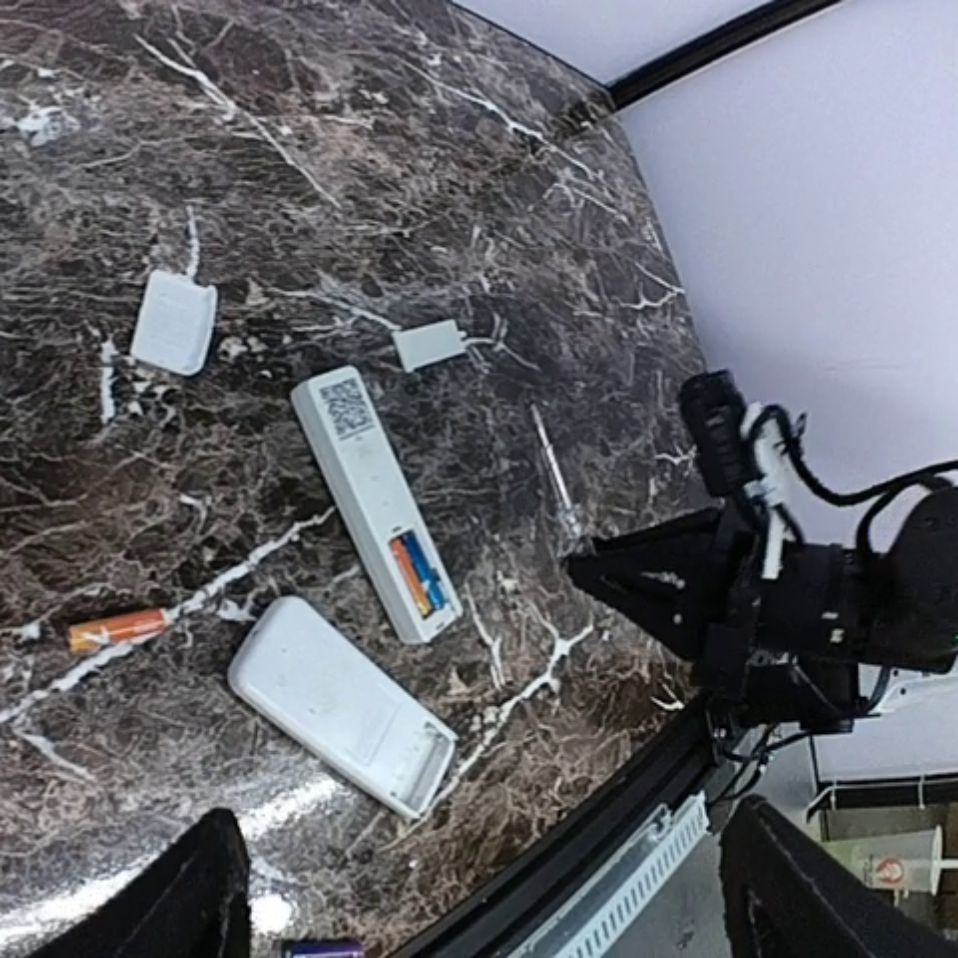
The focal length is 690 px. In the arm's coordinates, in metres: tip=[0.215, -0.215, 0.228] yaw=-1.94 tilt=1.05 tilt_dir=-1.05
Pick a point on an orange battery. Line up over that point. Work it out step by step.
Orange battery: at (86, 637)
Going straight down, the gripper lands at: (87, 738)
Error right in the picture ≈ -0.004 m
Error up in the picture ≈ 0.040 m
Picture right, in the arm's axes = (cos(yaw), sin(yaw)) = (cos(-1.94), sin(-1.94)) = (-0.361, -0.933)
Picture up, in the arm's axes = (-sin(yaw), cos(yaw)) = (0.933, -0.361)
Move = error right × picture right + error up × picture up = -0.004 × (-0.361, -0.933) + 0.040 × (0.933, -0.361) = (0.039, -0.011) m
New position = tip + move = (0.215, -0.215) + (0.039, -0.011) = (0.254, -0.226) m
Length of the move = √(0.039² + (-0.011)²) = 0.041 m
Lined up before the move (within 0.02 m)? 0.041 ≥ 0.02, so no
